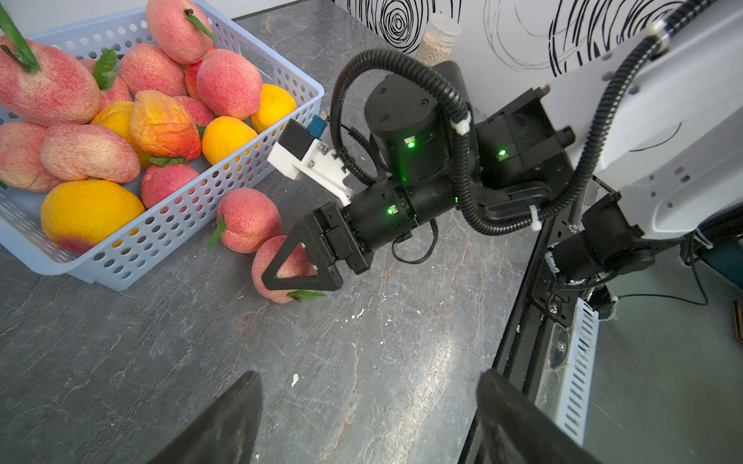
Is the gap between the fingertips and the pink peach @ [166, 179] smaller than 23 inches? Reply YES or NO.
YES
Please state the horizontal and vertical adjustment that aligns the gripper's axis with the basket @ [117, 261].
9.1 inches left and 1.6 inches down
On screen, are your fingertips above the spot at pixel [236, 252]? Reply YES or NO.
NO
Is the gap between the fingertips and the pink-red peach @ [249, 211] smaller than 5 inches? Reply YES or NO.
NO
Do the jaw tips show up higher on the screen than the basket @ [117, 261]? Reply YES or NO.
NO
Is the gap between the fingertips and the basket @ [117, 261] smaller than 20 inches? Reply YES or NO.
YES
